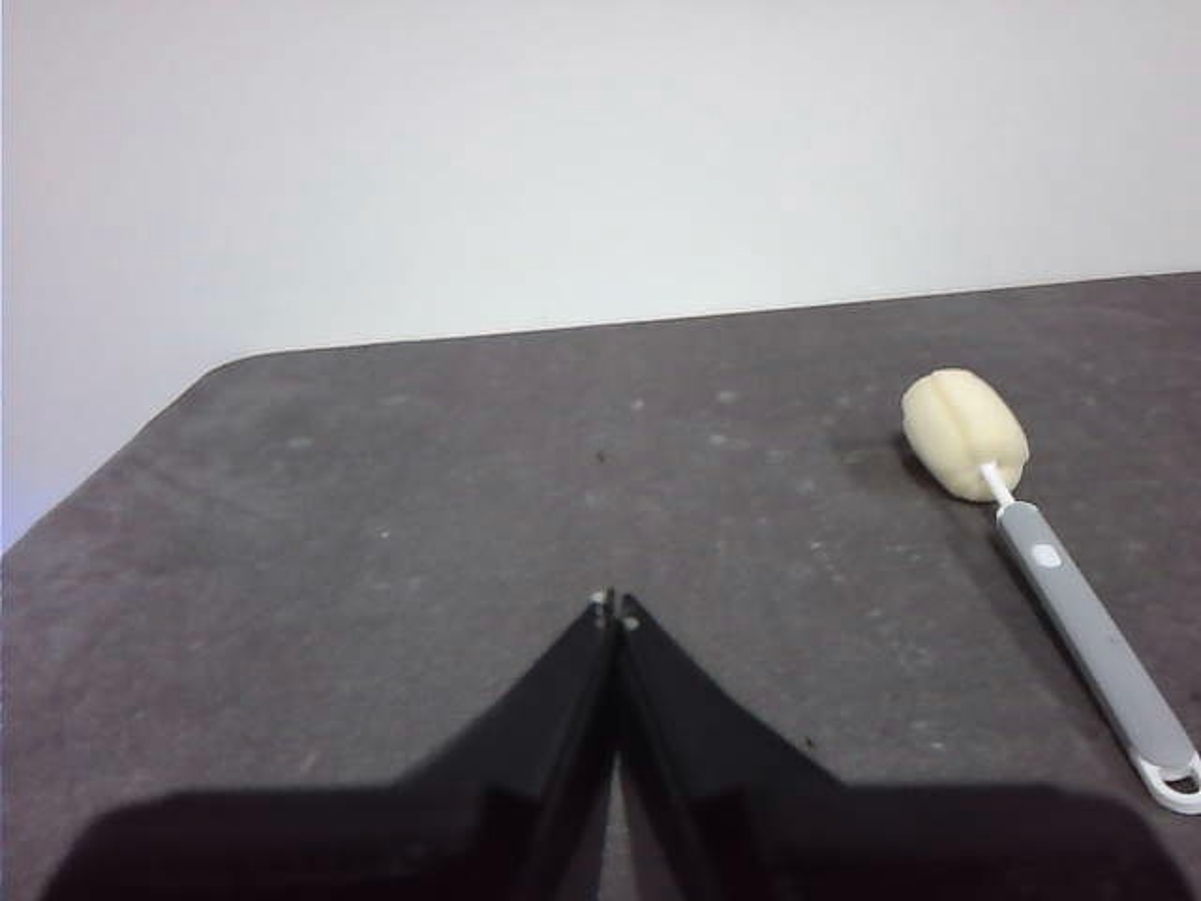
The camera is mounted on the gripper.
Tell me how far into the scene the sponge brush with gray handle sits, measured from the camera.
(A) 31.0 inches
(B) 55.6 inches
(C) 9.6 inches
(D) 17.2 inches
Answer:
(D)
